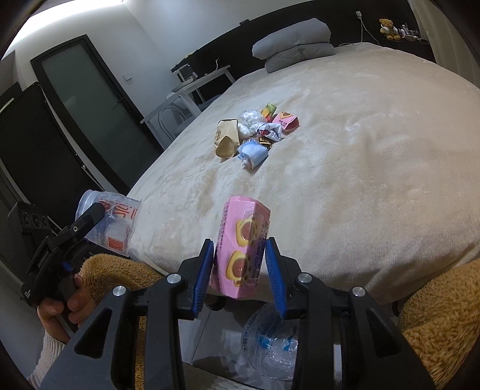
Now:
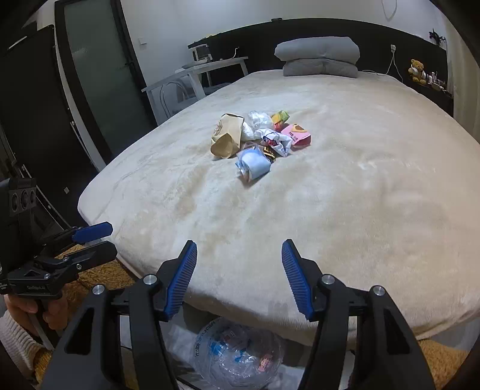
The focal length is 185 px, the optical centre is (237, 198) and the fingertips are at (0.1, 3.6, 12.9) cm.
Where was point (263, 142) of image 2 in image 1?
[258, 135]
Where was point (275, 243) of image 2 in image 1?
[284, 210]
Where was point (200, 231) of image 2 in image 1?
[221, 220]
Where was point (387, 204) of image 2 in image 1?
[375, 151]
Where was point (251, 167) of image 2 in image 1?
[250, 156]
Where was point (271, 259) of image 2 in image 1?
[283, 224]
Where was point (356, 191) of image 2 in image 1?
[343, 148]
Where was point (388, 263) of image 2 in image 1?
[390, 200]
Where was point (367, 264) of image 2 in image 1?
[369, 205]
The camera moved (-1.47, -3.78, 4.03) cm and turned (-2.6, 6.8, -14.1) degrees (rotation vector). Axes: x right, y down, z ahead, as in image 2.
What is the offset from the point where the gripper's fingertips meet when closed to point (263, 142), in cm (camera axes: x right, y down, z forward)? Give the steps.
In image 1: (258, 135)
Lens distortion: too large to triangulate
Depth by eye: about 34.3 cm
Right of the camera: about 4.9 cm
Down from the camera: about -10.9 cm
Offset = (right, down, depth) - fingertips = (4.9, -10.9, 34.3) - (0.1, 3.6, 12.9) = (4.8, -14.5, 21.4) cm
Between the fingers? no
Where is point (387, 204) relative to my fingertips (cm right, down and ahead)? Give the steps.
In image 1: (375, 151)
Lens distortion: too large to triangulate
Depth by eye: about 18.6 cm
Right of the camera: about 20.1 cm
Down from the camera: about 0.8 cm
Offset = (right, down, depth) - fingertips = (20.1, 0.8, 18.6) - (0.1, 3.6, 12.9) = (20.0, -2.8, 5.7) cm
Between the fingers? no
